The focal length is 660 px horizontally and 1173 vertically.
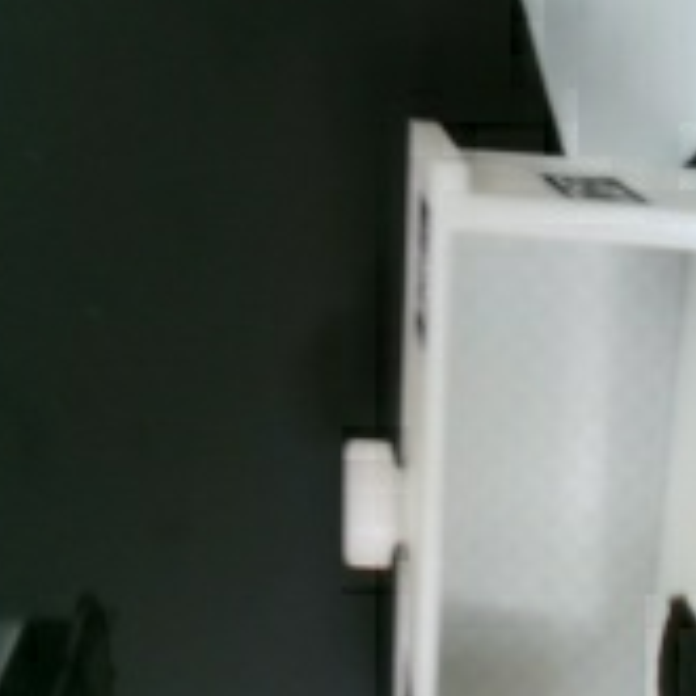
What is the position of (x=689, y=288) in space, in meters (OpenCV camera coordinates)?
(0.098, -0.010, 0.192)

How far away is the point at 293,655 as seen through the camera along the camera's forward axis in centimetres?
21.5

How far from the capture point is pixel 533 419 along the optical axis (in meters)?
0.201

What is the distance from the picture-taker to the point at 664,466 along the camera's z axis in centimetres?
20.4

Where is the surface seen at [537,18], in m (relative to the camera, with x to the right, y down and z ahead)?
(0.053, -0.051, 0.183)

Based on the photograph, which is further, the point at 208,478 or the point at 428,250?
the point at 208,478

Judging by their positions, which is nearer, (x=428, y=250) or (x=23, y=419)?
(x=428, y=250)

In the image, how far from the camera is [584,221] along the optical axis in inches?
5.87

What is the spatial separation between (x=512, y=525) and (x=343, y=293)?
2.61 inches

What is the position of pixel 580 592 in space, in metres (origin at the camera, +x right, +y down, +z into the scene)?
(0.073, 0.043, 0.211)

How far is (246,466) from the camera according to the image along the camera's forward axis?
0.204m

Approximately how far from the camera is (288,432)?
0.202 meters

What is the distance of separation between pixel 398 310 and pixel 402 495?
0.033 m

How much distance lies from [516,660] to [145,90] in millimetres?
149

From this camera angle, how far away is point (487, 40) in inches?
7.26

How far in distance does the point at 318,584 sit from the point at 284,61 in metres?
0.091

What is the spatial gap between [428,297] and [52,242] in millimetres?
109

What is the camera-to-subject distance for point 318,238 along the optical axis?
19.2cm

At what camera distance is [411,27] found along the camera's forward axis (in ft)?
0.601

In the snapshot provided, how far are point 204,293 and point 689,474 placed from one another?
0.143 m

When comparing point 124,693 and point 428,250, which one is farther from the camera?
point 124,693
